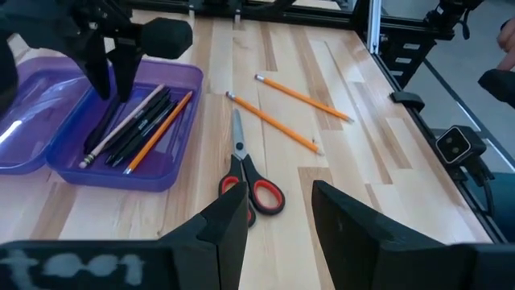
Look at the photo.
Side of the gripper the orange pencil seen at 166,123 is on (as seen in the image): left
To place the orange pencil seen at 166,123 at the lid seen at 54,87, the robot would have to move it horizontally to the left in the image.
As seen in the photo, from the gripper the scissors seen at 240,157 is off to the left.
In this shot, the vertical image direction of the lid seen at 54,87 with respect to the scissors seen at 240,157 is up.
